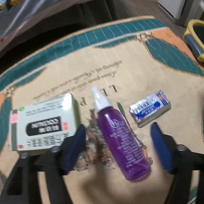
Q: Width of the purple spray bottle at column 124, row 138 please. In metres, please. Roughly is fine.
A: 0.03 m
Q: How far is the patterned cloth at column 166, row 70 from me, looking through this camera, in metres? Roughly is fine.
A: 0.19 m
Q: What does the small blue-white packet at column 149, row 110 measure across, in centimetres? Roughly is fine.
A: 3 cm
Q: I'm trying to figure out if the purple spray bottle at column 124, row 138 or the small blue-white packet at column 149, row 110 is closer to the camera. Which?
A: the purple spray bottle
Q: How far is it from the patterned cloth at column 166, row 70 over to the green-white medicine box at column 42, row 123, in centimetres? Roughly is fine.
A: 21 cm
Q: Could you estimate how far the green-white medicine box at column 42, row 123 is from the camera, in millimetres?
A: 129 mm
